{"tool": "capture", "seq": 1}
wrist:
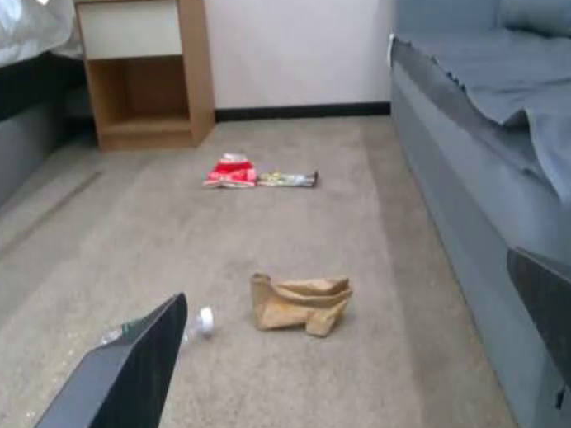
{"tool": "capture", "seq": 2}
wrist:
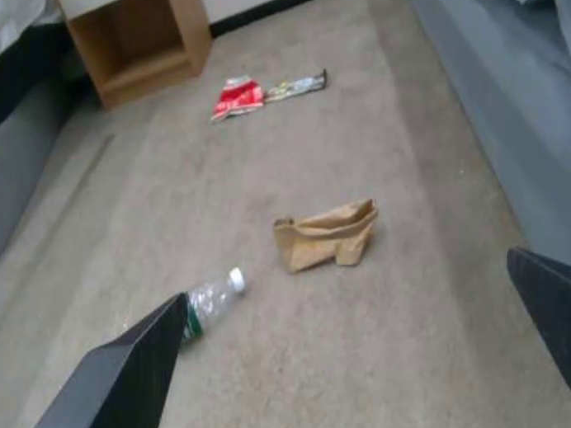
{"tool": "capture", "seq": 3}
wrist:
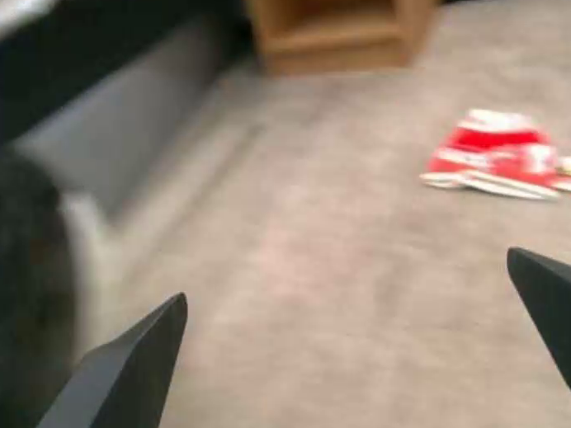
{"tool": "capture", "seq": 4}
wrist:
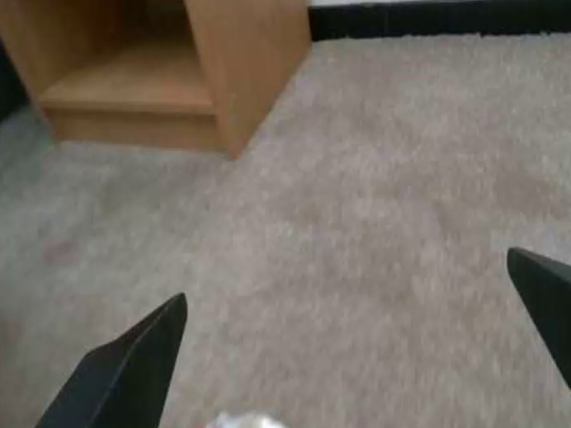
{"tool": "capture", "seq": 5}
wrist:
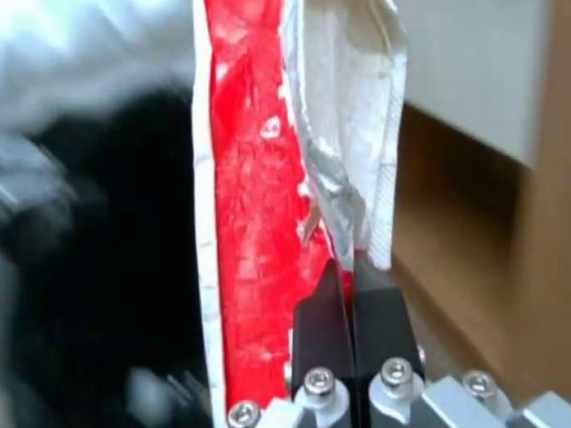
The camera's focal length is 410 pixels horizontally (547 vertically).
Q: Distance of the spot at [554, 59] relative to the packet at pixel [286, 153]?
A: 29.1 cm.
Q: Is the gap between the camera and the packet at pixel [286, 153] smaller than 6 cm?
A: No.
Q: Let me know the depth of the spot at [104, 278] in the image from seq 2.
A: 90.9 cm.
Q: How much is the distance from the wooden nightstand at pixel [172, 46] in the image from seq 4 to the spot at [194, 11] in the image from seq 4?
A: 26.3 cm.
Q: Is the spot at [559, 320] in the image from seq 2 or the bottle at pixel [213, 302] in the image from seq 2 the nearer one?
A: The spot at [559, 320] in the image from seq 2.
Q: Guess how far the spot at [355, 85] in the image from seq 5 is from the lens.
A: 13.8 cm.
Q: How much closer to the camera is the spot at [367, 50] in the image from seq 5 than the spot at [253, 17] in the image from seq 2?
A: 160.8 cm.
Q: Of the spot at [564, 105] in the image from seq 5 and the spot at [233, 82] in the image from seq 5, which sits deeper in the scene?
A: The spot at [564, 105] in the image from seq 5.
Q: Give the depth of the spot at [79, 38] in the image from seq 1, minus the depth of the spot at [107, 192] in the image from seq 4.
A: 95.8 cm.
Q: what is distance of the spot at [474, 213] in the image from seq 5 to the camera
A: 74.0 cm.
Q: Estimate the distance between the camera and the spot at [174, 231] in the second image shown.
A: 93.0 cm.
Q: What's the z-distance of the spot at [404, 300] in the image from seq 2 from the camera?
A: 60.5 cm.
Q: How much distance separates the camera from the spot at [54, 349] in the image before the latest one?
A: 42.8 cm.
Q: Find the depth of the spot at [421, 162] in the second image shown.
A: 79.5 cm.
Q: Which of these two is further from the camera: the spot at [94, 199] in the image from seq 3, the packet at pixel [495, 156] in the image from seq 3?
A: The spot at [94, 199] in the image from seq 3.
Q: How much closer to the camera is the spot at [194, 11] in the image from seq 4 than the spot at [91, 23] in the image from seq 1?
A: 102.9 cm.
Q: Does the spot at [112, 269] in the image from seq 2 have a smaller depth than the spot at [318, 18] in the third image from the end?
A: Yes.
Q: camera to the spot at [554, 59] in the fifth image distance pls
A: 31.0 cm.
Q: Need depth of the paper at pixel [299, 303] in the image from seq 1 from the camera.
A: 72.1 cm.
